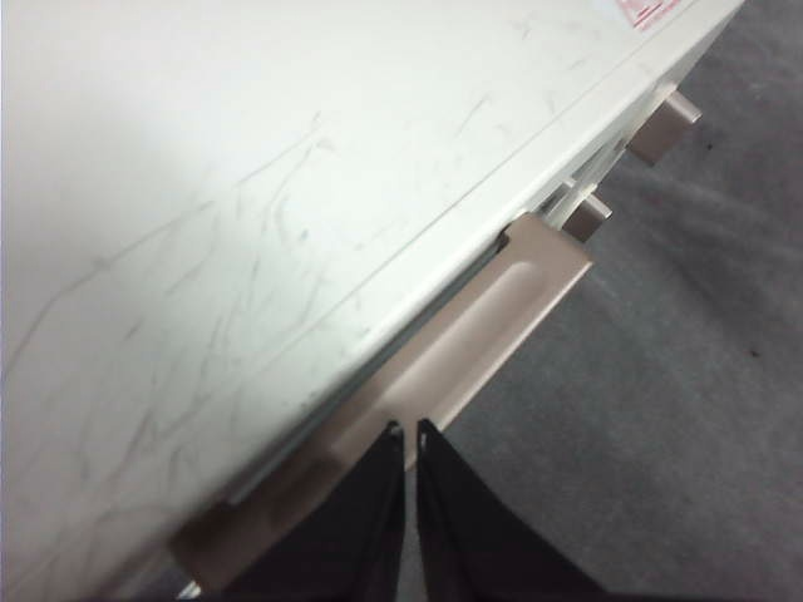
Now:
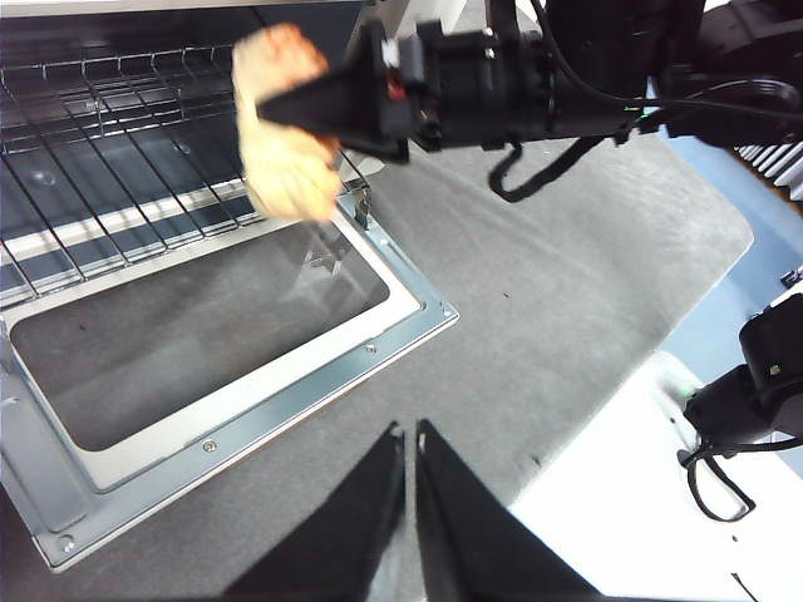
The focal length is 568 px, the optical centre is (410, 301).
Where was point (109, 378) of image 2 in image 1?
out of view
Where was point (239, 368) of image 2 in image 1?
hidden
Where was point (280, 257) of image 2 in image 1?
hidden
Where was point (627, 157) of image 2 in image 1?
out of view
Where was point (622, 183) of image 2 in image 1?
out of view
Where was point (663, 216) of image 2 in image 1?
out of view
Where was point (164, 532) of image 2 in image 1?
out of view
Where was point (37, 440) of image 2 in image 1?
out of view
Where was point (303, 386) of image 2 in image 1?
out of view
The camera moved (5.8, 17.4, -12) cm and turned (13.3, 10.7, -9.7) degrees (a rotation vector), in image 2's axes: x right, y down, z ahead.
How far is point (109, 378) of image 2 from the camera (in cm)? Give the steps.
Match in image 1: out of view, so can't triangulate
Estimated depth: about 34.5 cm
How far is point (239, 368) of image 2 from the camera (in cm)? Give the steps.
Match in image 1: hidden, so can't triangulate
Estimated depth: about 38.4 cm
